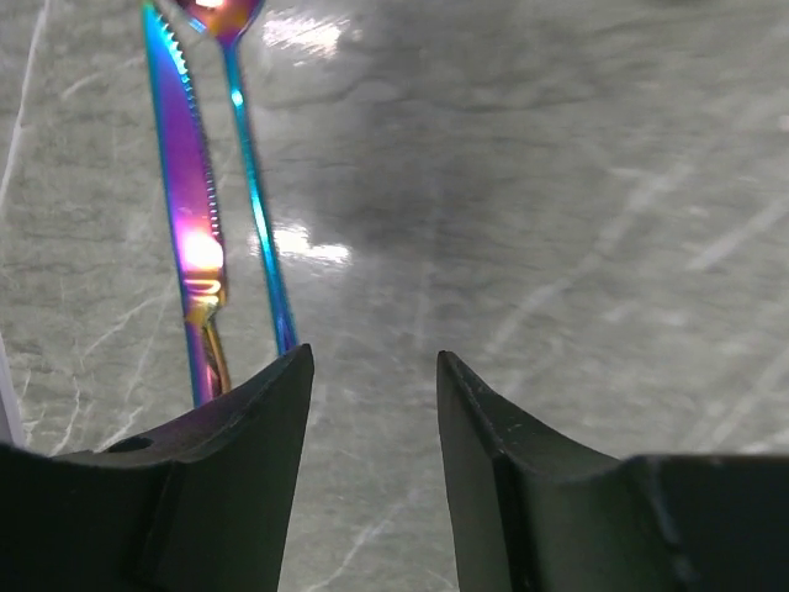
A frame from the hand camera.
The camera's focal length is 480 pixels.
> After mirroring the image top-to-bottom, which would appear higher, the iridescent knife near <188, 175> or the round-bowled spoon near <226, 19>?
The iridescent knife
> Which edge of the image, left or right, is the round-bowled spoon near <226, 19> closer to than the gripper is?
Left
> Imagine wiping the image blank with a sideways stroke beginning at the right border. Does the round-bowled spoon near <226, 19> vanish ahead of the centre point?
No
